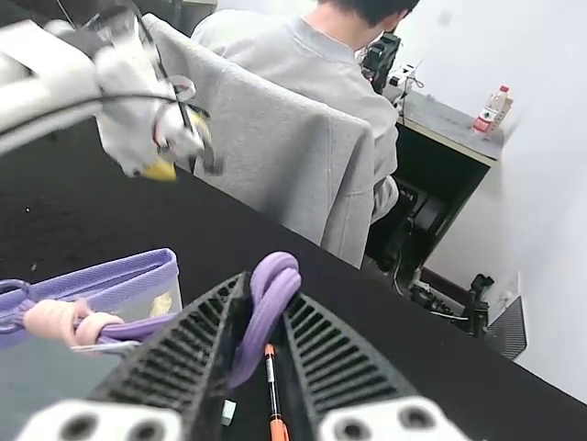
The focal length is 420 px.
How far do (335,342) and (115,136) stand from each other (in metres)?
0.280

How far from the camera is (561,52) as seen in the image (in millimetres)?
1692

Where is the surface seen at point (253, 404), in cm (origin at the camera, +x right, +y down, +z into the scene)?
(-3.4, 18.7, 40.8)

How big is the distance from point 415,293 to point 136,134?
1885mm

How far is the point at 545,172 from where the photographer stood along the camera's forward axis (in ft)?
5.462

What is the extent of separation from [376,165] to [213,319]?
2.466 feet

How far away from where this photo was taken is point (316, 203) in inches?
29.23

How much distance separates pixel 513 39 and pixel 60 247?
194.2 centimetres

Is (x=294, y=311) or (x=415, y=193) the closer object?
(x=294, y=311)

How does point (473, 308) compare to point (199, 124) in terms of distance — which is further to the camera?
point (473, 308)

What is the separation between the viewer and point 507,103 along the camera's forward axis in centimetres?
176.8

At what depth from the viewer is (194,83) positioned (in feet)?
2.381

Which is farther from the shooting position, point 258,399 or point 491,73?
point 491,73

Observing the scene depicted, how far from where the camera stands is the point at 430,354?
21.09 inches

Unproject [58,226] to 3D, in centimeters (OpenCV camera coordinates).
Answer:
(-29.5, 1.5, 52.9)

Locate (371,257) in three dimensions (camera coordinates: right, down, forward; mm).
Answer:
(443, 227, 2180)

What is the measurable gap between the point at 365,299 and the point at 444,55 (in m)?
1.704

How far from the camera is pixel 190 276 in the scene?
523mm

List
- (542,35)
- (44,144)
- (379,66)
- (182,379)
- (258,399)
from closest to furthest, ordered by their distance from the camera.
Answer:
1. (182,379)
2. (258,399)
3. (44,144)
4. (379,66)
5. (542,35)

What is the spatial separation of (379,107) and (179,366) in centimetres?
76.9

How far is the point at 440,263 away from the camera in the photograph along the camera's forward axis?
2.081 m

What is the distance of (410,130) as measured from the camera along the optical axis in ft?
6.312

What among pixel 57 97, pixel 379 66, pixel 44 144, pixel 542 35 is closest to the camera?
pixel 57 97
